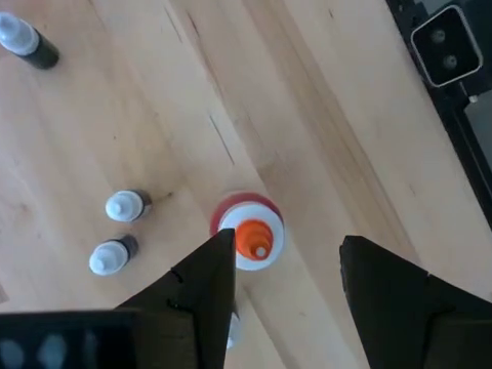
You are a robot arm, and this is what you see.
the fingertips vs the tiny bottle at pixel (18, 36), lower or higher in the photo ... Lower
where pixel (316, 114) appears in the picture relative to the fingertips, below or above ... Above
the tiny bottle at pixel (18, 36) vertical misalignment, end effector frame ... Up 7 centimetres
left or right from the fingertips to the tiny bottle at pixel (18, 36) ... Left
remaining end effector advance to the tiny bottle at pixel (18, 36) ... 9 centimetres
